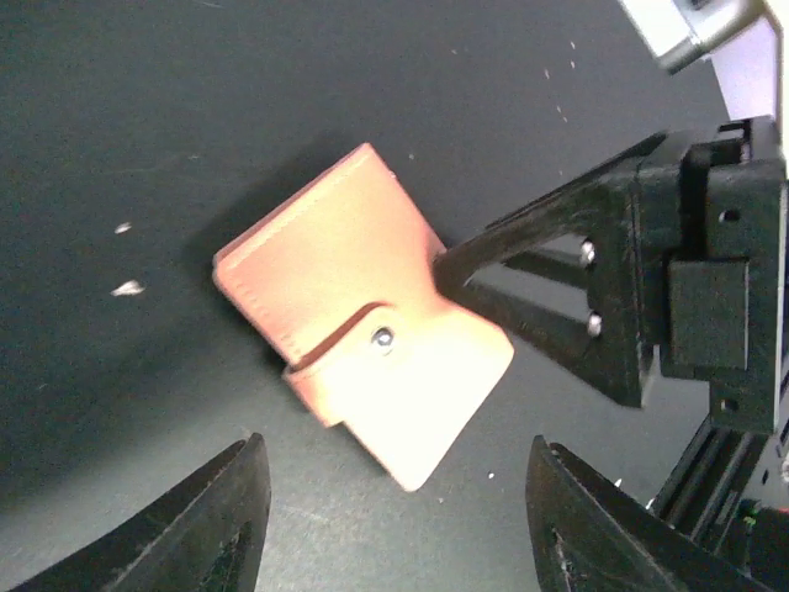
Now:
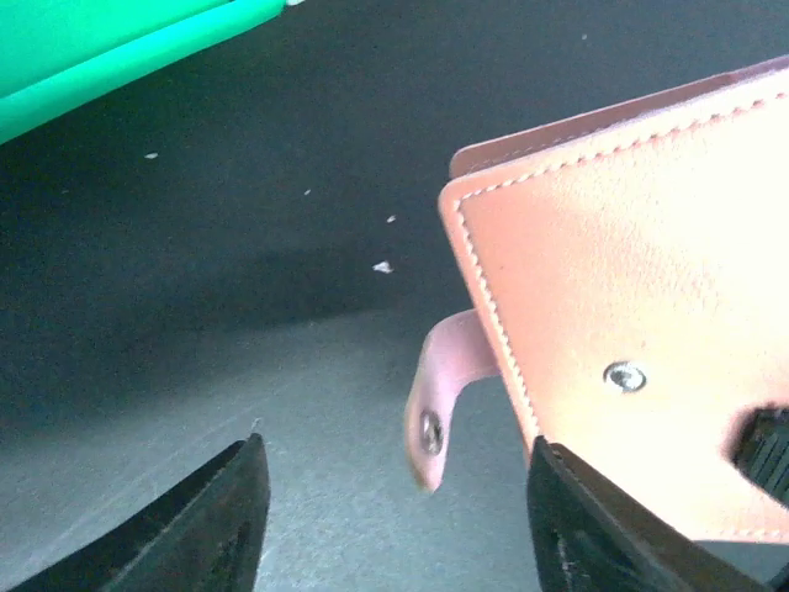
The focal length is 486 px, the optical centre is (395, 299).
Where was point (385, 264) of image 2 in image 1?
[131, 284]
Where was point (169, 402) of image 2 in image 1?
out of view
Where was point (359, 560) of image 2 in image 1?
out of view
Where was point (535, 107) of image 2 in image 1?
[289, 53]
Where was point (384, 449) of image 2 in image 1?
hidden
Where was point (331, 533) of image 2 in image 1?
out of view
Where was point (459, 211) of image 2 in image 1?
moved
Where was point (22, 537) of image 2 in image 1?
out of view
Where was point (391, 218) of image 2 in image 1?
[123, 227]
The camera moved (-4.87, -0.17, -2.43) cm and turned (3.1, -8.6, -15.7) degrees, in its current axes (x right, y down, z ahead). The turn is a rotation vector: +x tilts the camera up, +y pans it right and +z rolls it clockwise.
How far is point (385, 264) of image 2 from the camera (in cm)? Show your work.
Match in image 1: (131, 284)
Lens distortion: small
With the camera's turn undone = (131, 284) rotated by (-3.1, 8.6, 15.7) degrees = (228, 254)
Parallax in x = 228 − 385 = -157 px
Pixels from centre = 228 − 395 = -167 px
Depth = (focal length × move right − pixels from centre × move ahead) / parallax = (486 × (-4.87) − (-167) × (-2.43)) / (-157) = (-2366.82 − 405.81) / (-157) = -2772.63 / (-157) = 17.7 cm
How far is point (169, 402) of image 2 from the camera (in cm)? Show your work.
Match in image 1: out of view, so can't triangulate
Depth ≈ 14.0 cm
